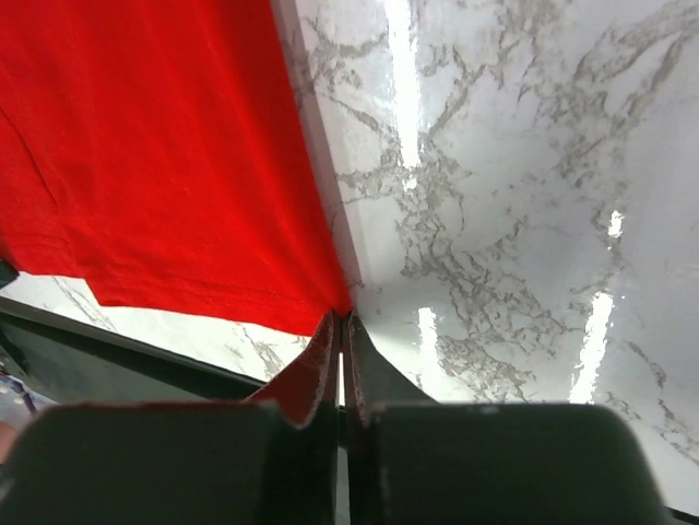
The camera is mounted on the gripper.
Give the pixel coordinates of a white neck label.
I can't tell, because I don't see any white neck label.
In terms of depth, which comes first from the camera: the red cloth seen at (153,164) or the spot at pixel (482,55)? Tell me briefly.
Pretty sure it's the spot at pixel (482,55).
Determine the distance from the spot at pixel (387,159) to the spot at pixel (71,135). Report lengths in inches. Tell me briefly.
They're about 5 inches apart.
